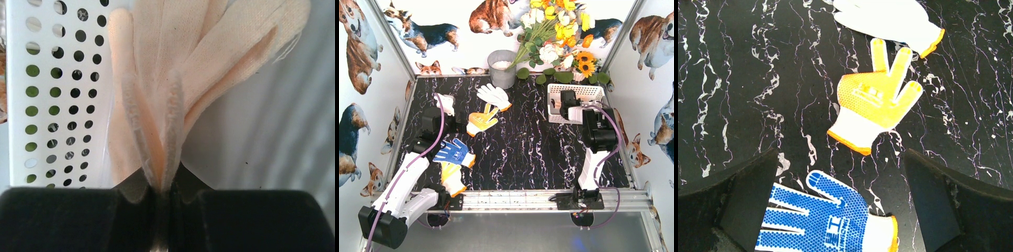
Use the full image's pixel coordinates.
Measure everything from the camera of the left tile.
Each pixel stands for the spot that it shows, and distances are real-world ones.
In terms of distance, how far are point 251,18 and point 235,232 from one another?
0.107 m

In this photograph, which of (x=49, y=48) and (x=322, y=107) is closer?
(x=322, y=107)

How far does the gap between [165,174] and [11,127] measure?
0.410ft

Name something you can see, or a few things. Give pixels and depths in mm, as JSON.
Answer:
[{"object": "basket", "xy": [52, 94], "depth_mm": 157}, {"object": "beige glove", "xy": [173, 58], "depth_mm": 134}]

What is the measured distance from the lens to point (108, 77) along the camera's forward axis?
18.4cm

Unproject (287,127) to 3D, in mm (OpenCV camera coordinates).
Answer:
(63, 0, 108)

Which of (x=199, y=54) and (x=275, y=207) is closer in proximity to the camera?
(x=275, y=207)

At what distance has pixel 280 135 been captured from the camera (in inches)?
4.34

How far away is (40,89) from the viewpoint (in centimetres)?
15.0

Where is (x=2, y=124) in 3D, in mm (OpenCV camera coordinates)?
(-252, -5, 308)

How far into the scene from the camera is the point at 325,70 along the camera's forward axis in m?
0.095

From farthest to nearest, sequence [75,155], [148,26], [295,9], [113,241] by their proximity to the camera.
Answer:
[75,155] > [148,26] > [295,9] > [113,241]

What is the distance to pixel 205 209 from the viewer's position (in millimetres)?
31

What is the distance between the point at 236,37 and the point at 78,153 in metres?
0.165

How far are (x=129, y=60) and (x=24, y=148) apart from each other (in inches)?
4.16

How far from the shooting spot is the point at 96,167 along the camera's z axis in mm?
216

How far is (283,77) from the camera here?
0.349ft

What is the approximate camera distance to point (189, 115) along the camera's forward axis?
0.418ft
